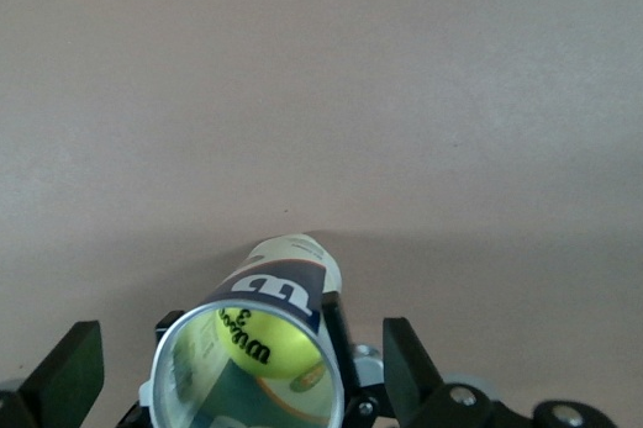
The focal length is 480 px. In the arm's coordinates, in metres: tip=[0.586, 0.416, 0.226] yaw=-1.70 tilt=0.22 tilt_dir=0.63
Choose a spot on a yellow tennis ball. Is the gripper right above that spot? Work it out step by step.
Yellow tennis ball: at (265, 344)
Where the gripper would land: (252, 313)
Gap right in the image ≈ -0.002 m
Gap up in the image ≈ -0.024 m
Image right, in the arm's axes = (cos(yaw), sin(yaw)) = (cos(-1.70), sin(-1.70)) = (-0.129, -0.992)
Image up, in the arm's axes = (-sin(yaw), cos(yaw)) = (0.992, -0.129)
Move = gap right × image right + gap up × image up = -0.002 × (-0.129, -0.992) + (-0.024) × (0.992, -0.129) = (-0.024, 0.005) m
Target = tip + move = (0.586, 0.416) + (-0.024, 0.005) = (0.562, 0.421) m
Distance to move = √((-0.024)² + 0.005²) = 0.025 m
Lined up (within 0.02 m)? 0.025 ≥ 0.02, so no
